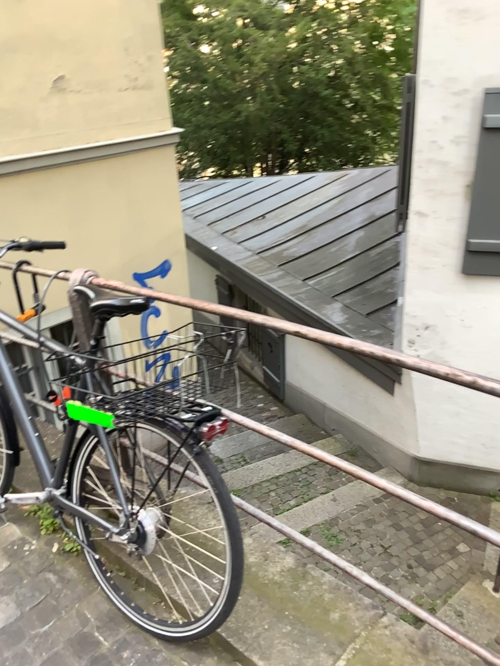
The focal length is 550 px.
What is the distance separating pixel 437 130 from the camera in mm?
3576

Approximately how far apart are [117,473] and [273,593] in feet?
2.14

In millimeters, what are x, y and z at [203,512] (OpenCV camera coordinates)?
(-183, 694, 2109)

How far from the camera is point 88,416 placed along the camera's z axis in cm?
140

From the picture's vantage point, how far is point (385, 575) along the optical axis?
151 inches

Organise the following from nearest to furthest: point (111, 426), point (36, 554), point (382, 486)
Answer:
point (382, 486), point (111, 426), point (36, 554)

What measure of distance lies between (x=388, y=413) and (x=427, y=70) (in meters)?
2.79

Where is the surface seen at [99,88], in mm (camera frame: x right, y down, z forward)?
(-1141, -1822, 4141)

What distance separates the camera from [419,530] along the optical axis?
4.29 metres

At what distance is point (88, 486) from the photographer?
2.14 metres

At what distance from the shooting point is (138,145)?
4.50 meters

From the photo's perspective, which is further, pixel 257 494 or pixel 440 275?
pixel 257 494

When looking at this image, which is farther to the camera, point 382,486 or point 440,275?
point 440,275

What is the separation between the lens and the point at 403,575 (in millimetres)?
3830

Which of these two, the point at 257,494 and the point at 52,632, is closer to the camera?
the point at 52,632

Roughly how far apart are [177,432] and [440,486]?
12.4 ft

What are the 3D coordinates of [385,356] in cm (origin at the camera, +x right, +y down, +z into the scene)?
(27, 5, 110)

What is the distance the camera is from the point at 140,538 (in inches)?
66.3

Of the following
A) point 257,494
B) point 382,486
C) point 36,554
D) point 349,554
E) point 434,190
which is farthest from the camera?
point 257,494

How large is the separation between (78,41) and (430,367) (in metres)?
3.92

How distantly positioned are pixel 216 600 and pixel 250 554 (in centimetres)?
25

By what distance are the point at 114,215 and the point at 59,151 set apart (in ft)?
2.28

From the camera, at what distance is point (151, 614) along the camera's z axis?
5.65 ft
